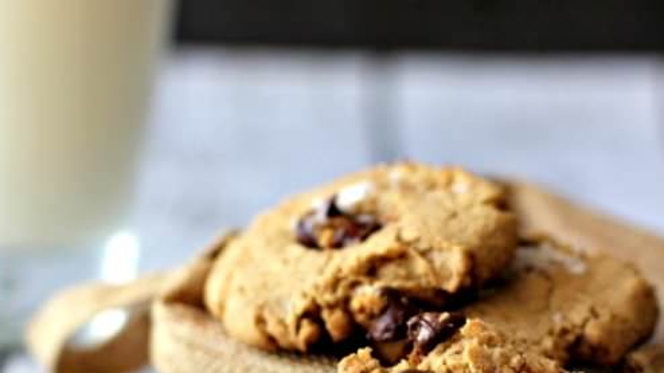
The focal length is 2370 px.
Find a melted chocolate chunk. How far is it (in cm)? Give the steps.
Pixel: (334, 227)
Opposite edges: (295, 230), (381, 224)
Apparent span = sqrt((381 - 295)^2 + (230 - 224)^2) = 86 px
True span: about 1.9 cm
Distance from the camera = focal length * true span / apparent span = 2370 * 1.9 / 86 = 52.4 cm
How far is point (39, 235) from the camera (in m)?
0.664
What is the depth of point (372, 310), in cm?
48.7
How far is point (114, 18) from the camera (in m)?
0.644
